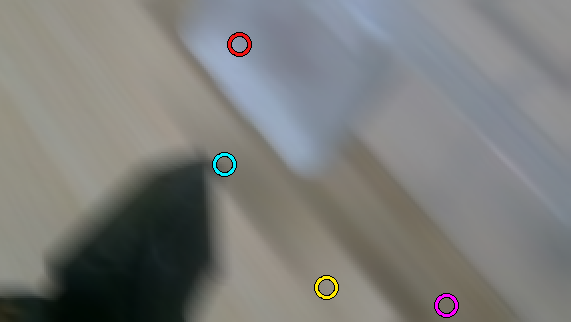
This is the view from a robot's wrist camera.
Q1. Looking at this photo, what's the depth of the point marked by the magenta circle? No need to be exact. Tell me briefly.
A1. Around 205 millimeters.

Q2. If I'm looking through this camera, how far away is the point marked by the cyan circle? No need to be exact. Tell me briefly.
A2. 231 millimeters, roughly.

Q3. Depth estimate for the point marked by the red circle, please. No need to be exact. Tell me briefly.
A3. It's roughly 184 millimeters from the lens.

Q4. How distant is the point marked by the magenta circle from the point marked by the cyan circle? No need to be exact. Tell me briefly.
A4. Looks like 104 millimeters.

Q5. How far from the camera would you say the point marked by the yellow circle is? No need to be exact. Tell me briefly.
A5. 210 millimeters from the camera.

